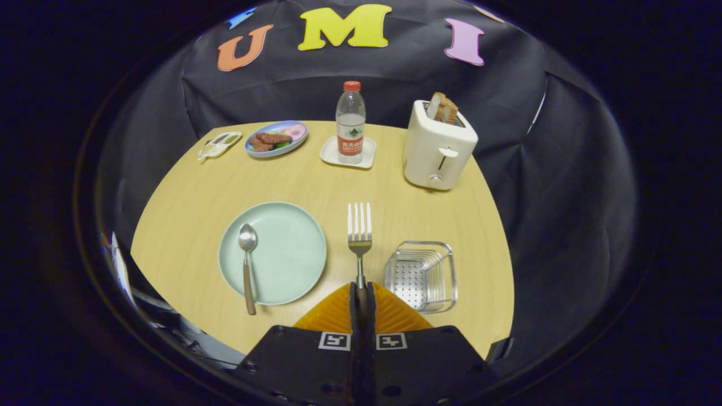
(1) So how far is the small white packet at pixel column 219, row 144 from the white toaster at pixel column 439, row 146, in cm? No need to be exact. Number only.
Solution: 70
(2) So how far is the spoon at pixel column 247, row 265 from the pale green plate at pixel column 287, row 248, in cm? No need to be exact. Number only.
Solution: 8
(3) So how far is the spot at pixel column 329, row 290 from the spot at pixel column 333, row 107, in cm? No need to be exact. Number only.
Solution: 71
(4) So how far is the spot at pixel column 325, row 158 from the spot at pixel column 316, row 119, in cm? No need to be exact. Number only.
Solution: 38
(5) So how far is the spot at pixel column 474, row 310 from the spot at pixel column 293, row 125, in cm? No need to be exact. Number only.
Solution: 75
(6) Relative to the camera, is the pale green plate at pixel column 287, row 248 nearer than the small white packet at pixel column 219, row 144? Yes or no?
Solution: Yes
